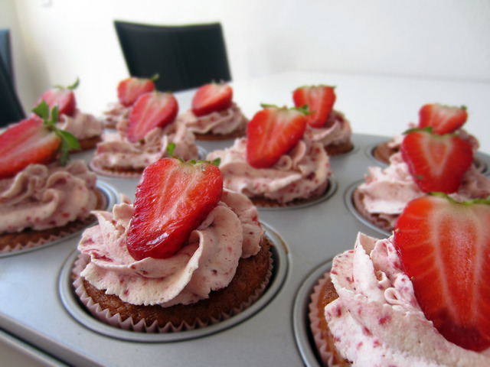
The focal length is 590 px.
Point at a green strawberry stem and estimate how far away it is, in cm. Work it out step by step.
Location: (53, 128)
Edges: (40, 101), (69, 160)
Apparent size = sqrt((69 - 40)**2 + (160 - 101)**2) = 66 px
Real size ~ 3.0 cm
Distance from the camera = focal length * real size / apparent size = 590 * 3.0 / 66 = 26.8 cm
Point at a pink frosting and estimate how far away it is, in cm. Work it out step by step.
Location: (179, 267)
Edges: (81, 274), (260, 238)
Apparent size = sqrt((260 - 81)**2 + (274 - 238)**2) = 183 px
Real size ~ 6.3 cm
Distance from the camera = focal length * real size / apparent size = 590 * 6.3 / 183 = 20.3 cm
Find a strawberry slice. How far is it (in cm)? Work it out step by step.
Location: (171, 206)
Edges: (132, 256), (205, 162)
Apparent size = sqrt((205 - 132)**2 + (256 - 162)**2) = 119 px
Real size ~ 4.0 cm
Distance from the camera = focal length * real size / apparent size = 590 * 4.0 / 119 = 19.8 cm
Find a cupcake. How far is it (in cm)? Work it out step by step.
Location: (174, 253)
Edges: (76, 291), (256, 219)
Apparent size = sqrt((256 - 76)**2 + (291 - 219)**2) = 194 px
Real size ~ 6.7 cm
Distance from the camera = focal length * real size / apparent size = 590 * 6.7 / 194 = 20.4 cm
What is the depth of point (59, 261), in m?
0.235
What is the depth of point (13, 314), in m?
0.206
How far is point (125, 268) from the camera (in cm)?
19.6
